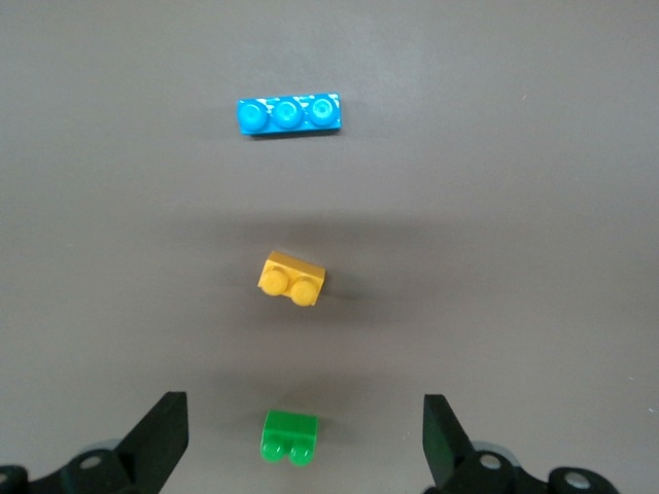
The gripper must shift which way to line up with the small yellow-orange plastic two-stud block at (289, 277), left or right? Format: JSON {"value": "left"}
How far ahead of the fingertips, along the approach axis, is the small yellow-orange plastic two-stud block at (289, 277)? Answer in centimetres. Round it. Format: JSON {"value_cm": 25}
